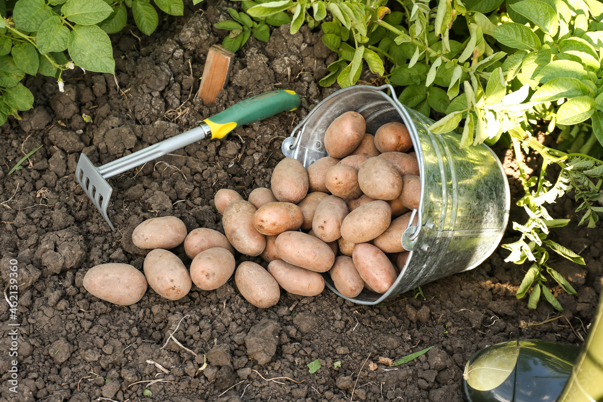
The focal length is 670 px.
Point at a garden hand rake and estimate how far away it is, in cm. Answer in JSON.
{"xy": [180, 140], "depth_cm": 90.0}
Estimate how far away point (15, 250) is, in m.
0.83
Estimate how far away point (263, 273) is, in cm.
82.3
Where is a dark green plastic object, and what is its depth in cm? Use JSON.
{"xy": [251, 111], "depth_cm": 92.2}
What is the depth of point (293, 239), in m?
0.82
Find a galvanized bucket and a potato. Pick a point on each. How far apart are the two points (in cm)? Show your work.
Galvanized bucket: pixel (444, 188), depth ≈ 77.3 cm
Potato: pixel (116, 283), depth ≈ 78.7 cm
Gap across the image ≈ 40.0 cm
Depth gap = 78.7 - 77.3 = 1.4 cm
Distance = √(gap across the image² + depth gap²) = √(40.0² + 1.4²) = 40.0 cm
